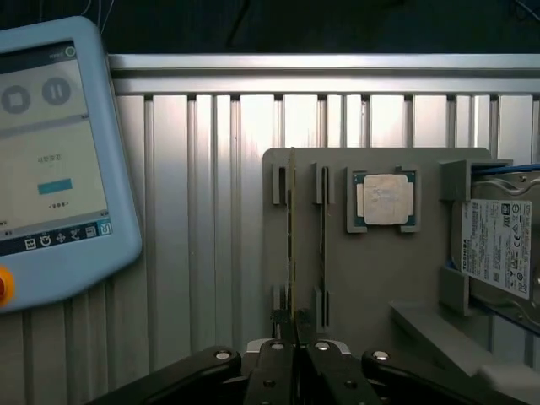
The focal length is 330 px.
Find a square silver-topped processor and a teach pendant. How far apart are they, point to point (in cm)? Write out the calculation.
Square silver-topped processor: pixel (385, 200), depth ≈ 28.6 cm
Teach pendant: pixel (60, 160), depth ≈ 27.5 cm
Difference across the image ≈ 27.6 cm
Depth difference = 28.6 - 27.5 = 1.1 cm
Distance = √(difference across the image² + depth difference²) = √(27.6² + 1.1²) = 27.6 cm
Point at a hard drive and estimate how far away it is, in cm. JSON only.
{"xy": [499, 245], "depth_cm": 23.2}
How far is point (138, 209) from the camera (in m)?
0.305
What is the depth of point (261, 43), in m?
1.103
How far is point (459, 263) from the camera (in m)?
0.280
